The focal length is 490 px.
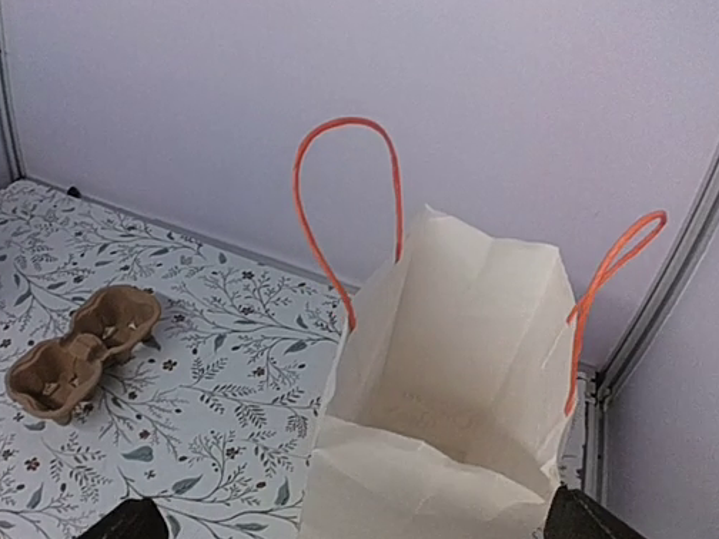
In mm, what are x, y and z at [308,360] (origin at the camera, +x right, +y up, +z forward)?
(-60, -108, 573)

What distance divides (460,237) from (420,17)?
0.967ft

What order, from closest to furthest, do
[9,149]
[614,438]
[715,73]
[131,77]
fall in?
[715,73] → [614,438] → [131,77] → [9,149]

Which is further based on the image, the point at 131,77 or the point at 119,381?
the point at 131,77

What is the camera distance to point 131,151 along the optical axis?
2.411 feet

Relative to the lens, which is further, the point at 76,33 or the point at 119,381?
the point at 76,33

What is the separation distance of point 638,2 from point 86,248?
814 millimetres

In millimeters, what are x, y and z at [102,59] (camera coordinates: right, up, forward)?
(-410, 341, 656)

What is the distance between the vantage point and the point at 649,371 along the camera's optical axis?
1.730 feet

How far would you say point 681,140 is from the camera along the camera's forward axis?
0.448 meters

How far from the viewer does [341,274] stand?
715 mm

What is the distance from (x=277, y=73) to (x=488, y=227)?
0.331 m

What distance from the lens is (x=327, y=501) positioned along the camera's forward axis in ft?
0.755

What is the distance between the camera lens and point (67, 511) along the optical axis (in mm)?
366

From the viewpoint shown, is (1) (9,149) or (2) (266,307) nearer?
(2) (266,307)

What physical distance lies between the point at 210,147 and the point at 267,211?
0.129 m

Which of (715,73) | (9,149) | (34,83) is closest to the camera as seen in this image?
(715,73)

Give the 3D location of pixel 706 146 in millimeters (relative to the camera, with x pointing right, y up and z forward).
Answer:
(389, 139, 438)

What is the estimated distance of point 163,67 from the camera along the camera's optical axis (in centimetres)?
63.0

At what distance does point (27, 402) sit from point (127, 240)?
0.367 metres

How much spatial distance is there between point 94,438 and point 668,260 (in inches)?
27.25

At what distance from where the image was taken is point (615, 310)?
1.920 feet

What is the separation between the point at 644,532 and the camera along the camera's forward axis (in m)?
0.378
